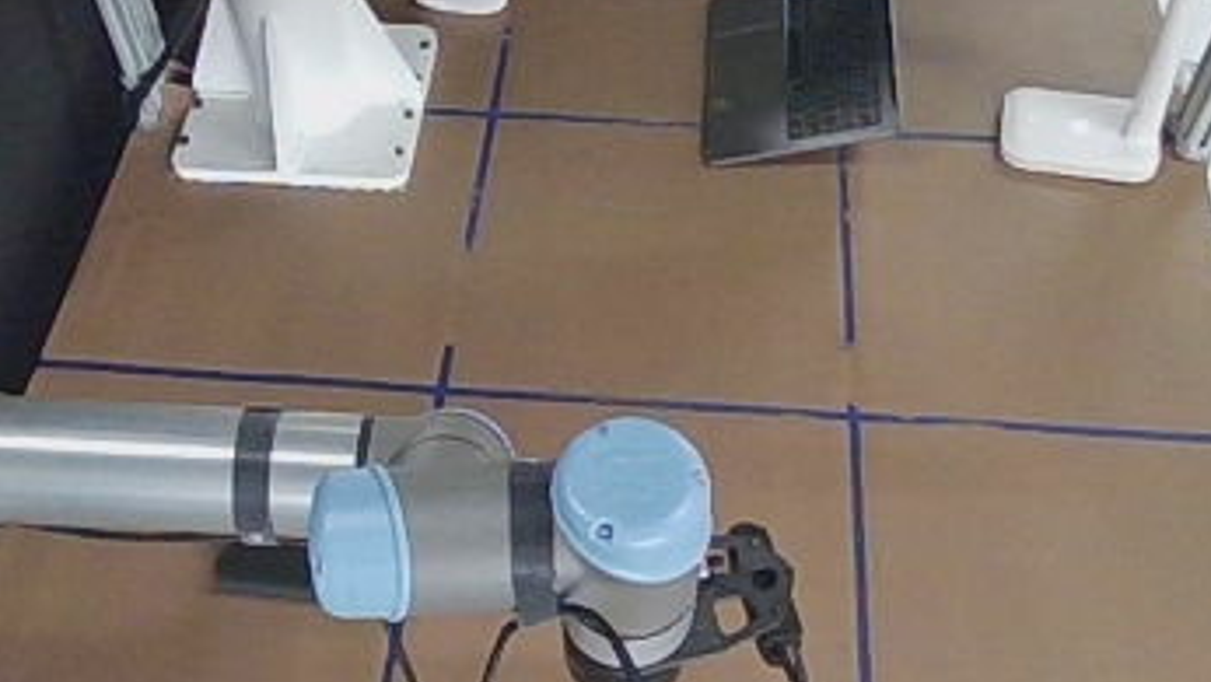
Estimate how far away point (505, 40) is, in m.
1.56
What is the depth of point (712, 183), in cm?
142.0
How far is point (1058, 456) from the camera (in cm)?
121.3
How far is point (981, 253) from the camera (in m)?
1.36
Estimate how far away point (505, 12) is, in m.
1.58
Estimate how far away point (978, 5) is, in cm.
161.0
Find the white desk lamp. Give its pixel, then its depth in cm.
(1055, 134), 143.8 cm
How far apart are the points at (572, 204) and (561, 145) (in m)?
0.09
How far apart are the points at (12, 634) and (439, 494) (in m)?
0.67
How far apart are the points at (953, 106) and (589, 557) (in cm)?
107.4
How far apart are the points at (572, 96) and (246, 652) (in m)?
0.76
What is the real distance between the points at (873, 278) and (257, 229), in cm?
65.4
